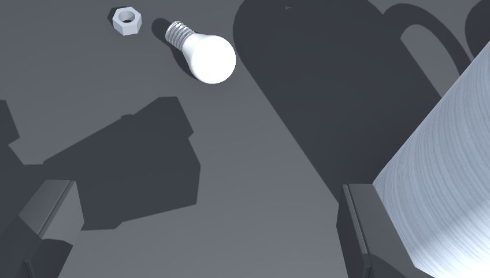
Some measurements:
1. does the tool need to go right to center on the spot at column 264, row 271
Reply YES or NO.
YES
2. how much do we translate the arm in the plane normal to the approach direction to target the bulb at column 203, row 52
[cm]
left by 1cm and up by 0cm
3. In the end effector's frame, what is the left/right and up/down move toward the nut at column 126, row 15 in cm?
left by 6cm and up by 1cm
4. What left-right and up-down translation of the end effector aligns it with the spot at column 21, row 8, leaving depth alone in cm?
left by 11cm and up by 1cm
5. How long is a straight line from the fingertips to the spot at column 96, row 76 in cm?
roughly 14cm
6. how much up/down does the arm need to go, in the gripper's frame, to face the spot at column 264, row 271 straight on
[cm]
down by 7cm
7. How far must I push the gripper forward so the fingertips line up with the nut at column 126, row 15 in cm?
roughly 15cm
